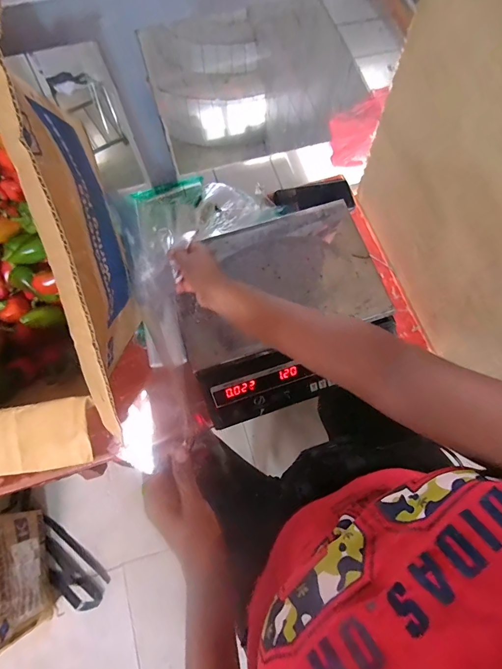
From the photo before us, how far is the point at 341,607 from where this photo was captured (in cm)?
22.4

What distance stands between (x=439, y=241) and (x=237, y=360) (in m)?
0.373

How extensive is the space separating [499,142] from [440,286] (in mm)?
244

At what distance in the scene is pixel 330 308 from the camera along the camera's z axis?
582 mm

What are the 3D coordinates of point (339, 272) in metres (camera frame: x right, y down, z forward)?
(0.149, -0.105, 0.598)

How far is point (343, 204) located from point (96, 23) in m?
0.438

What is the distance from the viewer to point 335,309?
0.583 m

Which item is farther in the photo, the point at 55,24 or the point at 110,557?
the point at 110,557

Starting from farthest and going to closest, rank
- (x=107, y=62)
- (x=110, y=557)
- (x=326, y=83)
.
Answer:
(x=326, y=83)
(x=110, y=557)
(x=107, y=62)

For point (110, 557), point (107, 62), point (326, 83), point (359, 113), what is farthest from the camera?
point (326, 83)

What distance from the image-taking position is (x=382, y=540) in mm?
249

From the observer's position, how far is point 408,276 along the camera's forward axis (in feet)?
2.229

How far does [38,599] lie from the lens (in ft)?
2.802

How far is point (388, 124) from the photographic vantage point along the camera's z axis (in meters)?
0.604

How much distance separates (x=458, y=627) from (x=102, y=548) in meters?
1.008

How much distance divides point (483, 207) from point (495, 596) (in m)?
0.433

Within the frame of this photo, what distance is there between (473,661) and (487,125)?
0.498 meters

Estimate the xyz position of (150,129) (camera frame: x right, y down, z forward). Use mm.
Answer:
(-173, -351, 608)

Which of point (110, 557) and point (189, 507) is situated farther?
point (110, 557)

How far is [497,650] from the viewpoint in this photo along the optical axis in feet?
0.588

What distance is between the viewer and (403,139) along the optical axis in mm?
577

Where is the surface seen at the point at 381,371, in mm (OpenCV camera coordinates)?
(121, 34, 330)

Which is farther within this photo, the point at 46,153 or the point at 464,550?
the point at 46,153
